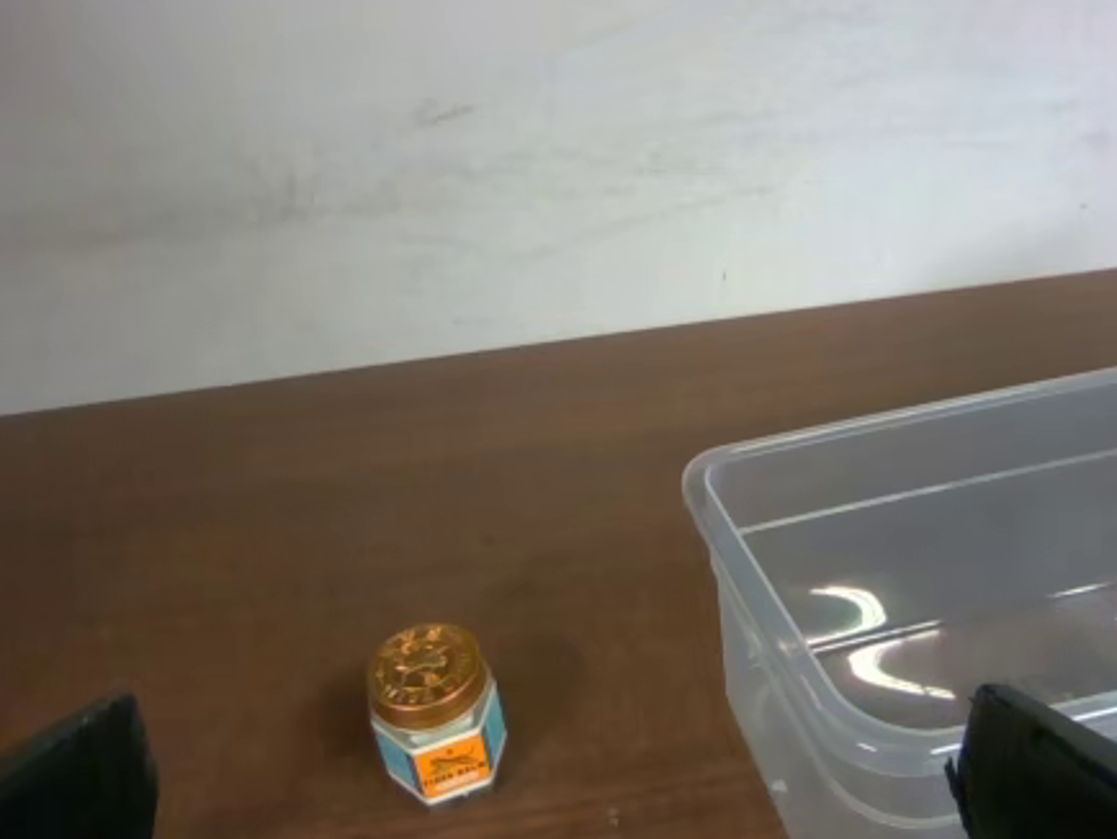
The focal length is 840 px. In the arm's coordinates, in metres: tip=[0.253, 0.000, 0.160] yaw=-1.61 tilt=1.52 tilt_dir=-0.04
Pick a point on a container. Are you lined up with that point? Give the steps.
Container: pixel (1056, 539)
Going straight down, the gripper lands: below the picture
Gap right in the picture ≈ 0.179 m
Gap up in the picture ≈ 0.197 m
Picture right, in the arm's axes = (cos(yaw), sin(yaw)) = (cos(-1.61), sin(-1.61)) = (-0.039, -0.999)
Picture up, in the arm's axes = (-sin(yaw), cos(yaw)) = (0.999, -0.039)
Move = gap right * picture right + gap up * picture up = 0.179 * (-0.039, -0.999) + 0.197 * (0.999, -0.039) = (0.190, -0.187) m
New position = tip + move = (0.253, 0.000) + (0.190, -0.187) = (0.443, -0.187) m
Distance to move = sqrt(0.190^2 + (-0.187)^2) = 0.267 m
Lined up (within 0.02 m)? 0.267 >= 0.02, so no
